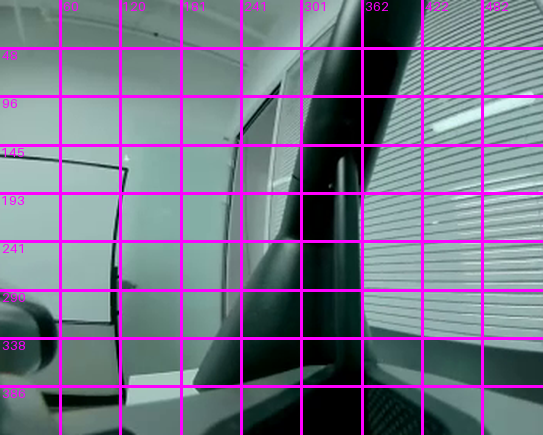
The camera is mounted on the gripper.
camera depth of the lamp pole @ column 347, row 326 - 0.09 meters
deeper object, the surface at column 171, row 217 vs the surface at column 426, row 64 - the surface at column 171, row 217
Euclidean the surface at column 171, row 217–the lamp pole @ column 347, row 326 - 2.06 meters
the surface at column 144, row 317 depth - 1.73 meters
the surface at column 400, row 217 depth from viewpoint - 0.53 meters
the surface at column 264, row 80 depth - 1.74 meters
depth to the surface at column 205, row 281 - 1.94 meters
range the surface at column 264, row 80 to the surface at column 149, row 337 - 2.08 meters
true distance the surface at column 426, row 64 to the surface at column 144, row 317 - 2.19 meters
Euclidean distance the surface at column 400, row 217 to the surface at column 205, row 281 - 1.73 meters
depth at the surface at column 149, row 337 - 1.70 meters
